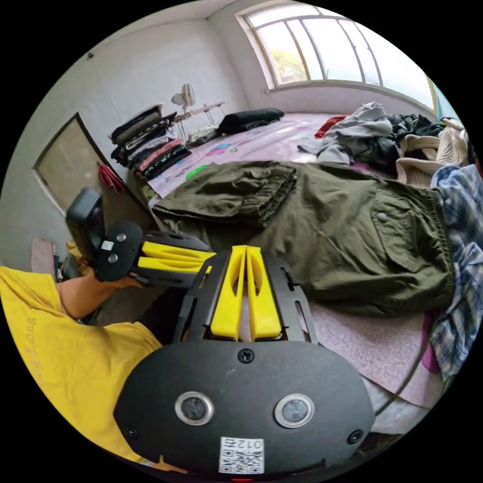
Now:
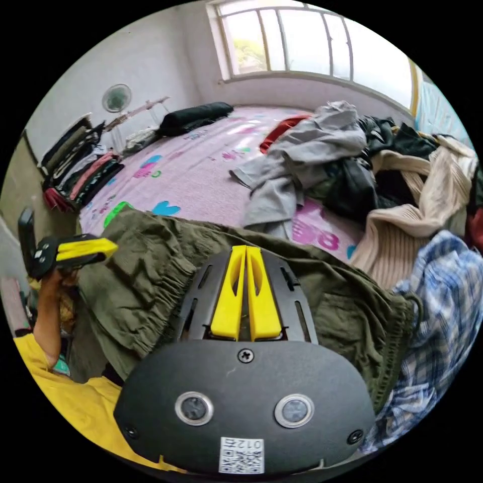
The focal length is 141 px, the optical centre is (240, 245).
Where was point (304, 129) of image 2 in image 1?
[347, 121]
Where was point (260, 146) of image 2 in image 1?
[315, 135]
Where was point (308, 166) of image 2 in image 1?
[354, 139]
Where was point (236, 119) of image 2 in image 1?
[288, 122]
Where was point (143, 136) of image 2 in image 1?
[205, 132]
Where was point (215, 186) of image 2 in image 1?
[288, 154]
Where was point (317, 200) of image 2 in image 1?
[362, 162]
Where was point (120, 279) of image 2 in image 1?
[219, 191]
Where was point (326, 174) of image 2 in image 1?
[366, 146]
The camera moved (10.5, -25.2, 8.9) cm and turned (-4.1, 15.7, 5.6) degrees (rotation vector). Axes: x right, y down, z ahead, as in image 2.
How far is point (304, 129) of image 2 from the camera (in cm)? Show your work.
Same point in image 1: (347, 121)
Lens distortion: too large to triangulate
Estimated depth ≈ 37.9 cm
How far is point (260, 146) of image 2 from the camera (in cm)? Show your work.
Same point in image 1: (315, 135)
Lens distortion: too large to triangulate
Estimated depth ≈ 55.3 cm
